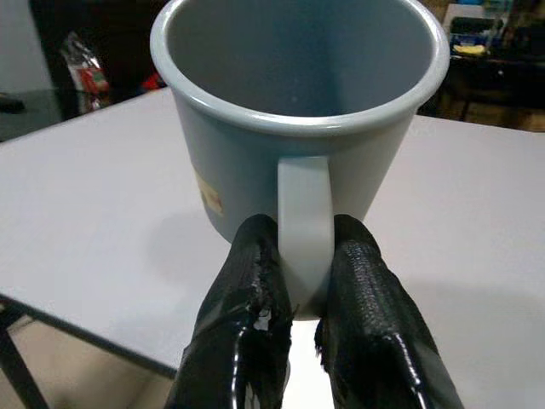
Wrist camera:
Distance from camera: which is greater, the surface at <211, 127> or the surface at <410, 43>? surface at <410, 43>
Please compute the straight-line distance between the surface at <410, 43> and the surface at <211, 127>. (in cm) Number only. 7.1
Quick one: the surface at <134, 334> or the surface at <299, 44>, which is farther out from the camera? surface at <134, 334>
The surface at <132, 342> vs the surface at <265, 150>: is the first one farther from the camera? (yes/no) Yes
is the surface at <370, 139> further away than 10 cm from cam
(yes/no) No
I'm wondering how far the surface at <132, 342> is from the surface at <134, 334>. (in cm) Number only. 0.7
